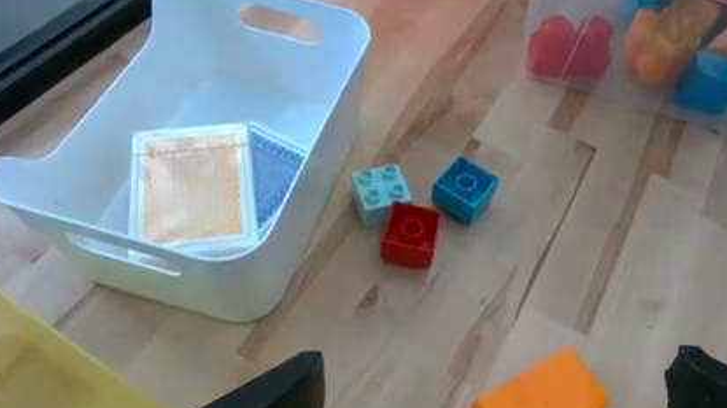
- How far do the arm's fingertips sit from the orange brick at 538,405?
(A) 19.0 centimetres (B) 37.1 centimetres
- (A) 19.0 centimetres
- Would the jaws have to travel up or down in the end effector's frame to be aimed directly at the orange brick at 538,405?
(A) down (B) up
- (A) down
